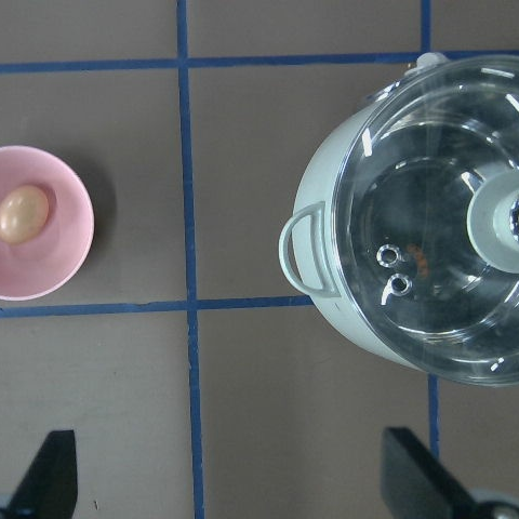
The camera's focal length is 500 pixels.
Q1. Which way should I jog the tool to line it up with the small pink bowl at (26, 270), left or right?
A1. left

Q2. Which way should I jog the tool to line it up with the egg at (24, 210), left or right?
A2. left

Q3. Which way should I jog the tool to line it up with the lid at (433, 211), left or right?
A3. right

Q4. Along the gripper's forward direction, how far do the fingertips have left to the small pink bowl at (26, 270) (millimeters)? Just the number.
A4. 337

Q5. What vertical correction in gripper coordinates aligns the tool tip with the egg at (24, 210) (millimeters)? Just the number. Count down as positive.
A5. -72

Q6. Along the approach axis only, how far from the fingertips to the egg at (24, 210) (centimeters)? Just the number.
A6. 33.8

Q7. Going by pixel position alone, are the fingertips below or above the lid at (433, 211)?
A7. below

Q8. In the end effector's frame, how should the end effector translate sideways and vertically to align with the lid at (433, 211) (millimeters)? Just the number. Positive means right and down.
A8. (181, -72)

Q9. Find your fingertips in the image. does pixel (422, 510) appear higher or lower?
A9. lower

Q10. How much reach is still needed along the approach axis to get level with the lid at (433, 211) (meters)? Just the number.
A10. 0.241

